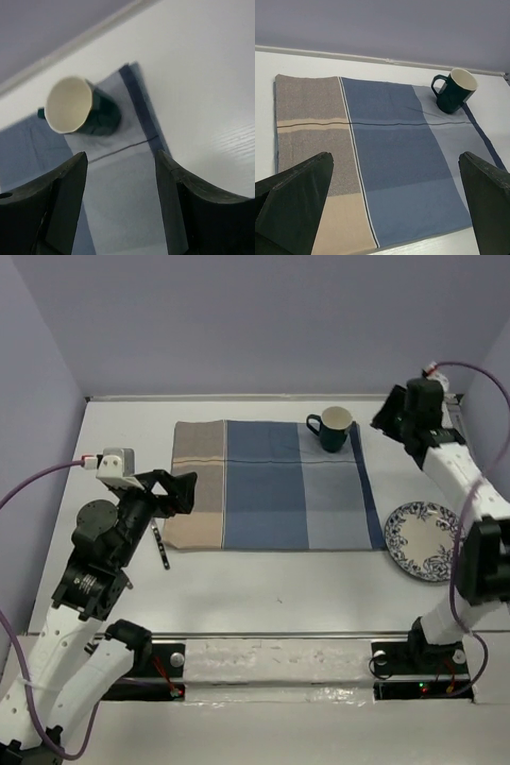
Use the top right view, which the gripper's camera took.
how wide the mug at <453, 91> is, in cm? 11.3 cm
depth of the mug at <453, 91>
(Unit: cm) 60.0 cm
